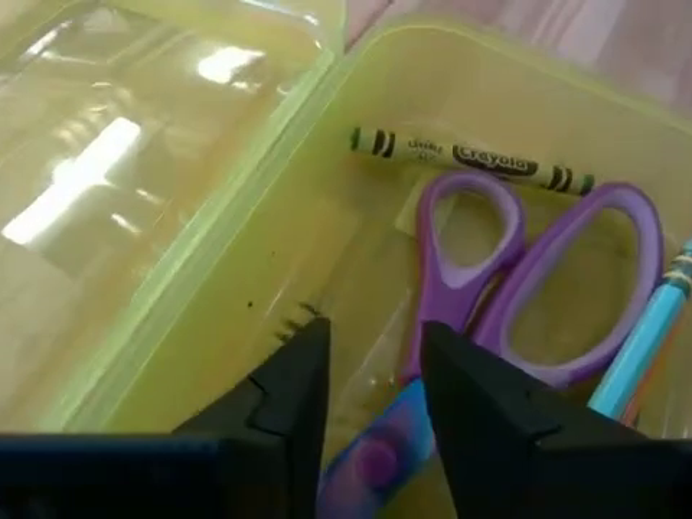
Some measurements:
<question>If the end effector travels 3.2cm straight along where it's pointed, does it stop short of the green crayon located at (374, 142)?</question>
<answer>Yes</answer>
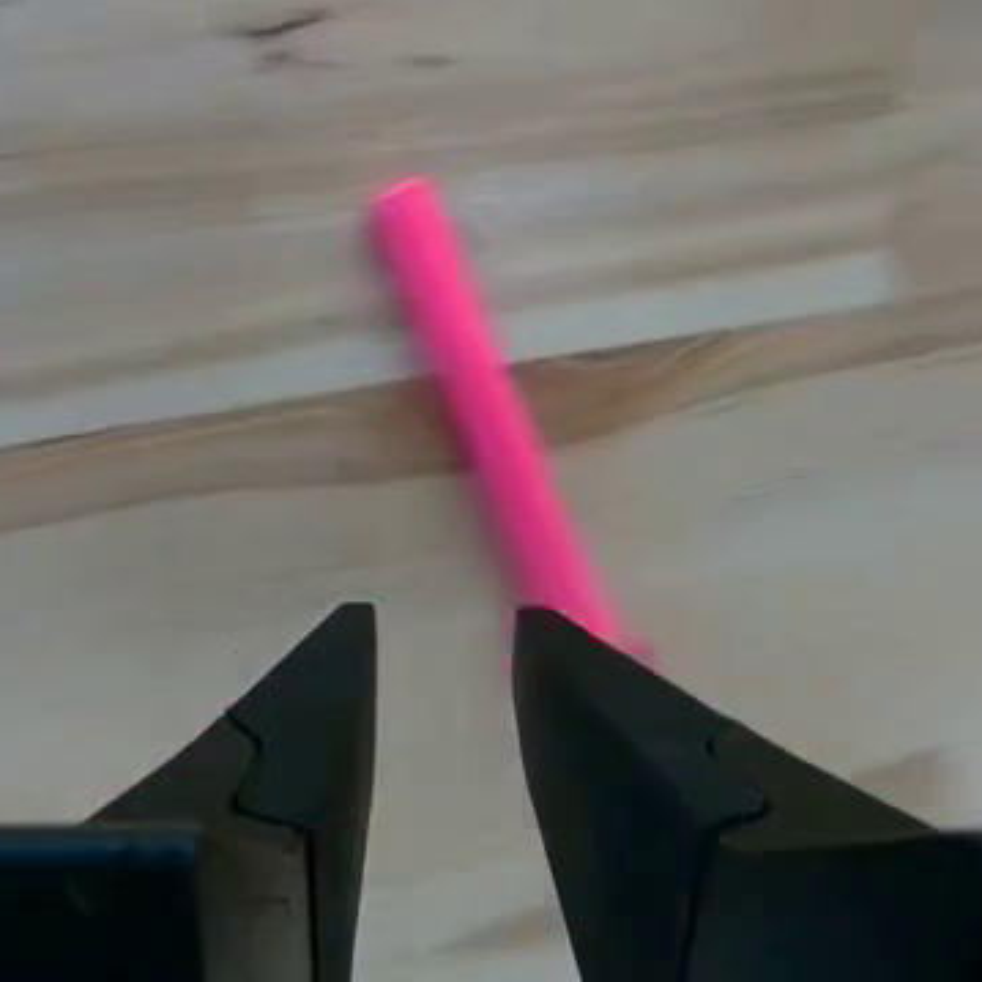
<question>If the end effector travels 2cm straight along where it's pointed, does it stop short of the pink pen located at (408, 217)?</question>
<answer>Yes</answer>
